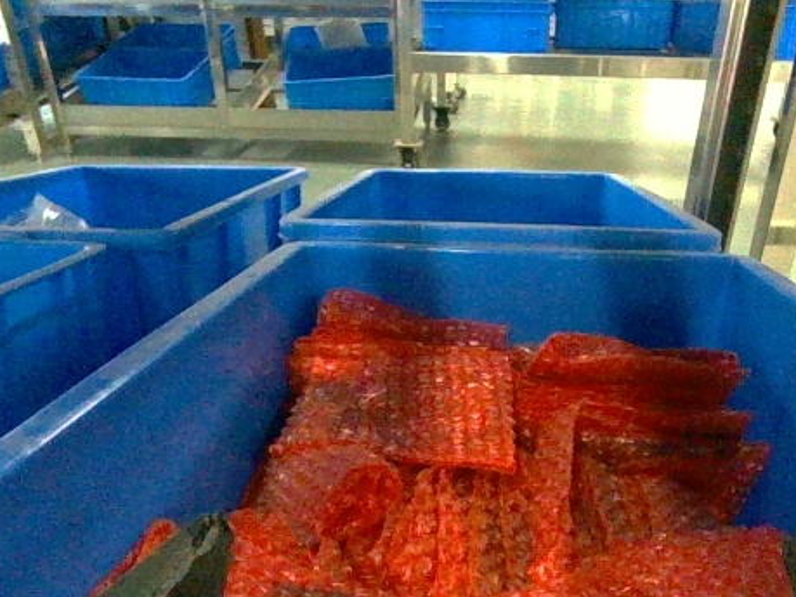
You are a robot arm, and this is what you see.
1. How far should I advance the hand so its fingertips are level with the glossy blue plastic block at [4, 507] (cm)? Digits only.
8.6
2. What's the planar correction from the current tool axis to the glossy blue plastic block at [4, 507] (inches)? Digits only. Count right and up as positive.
(-5.8, -2.9)
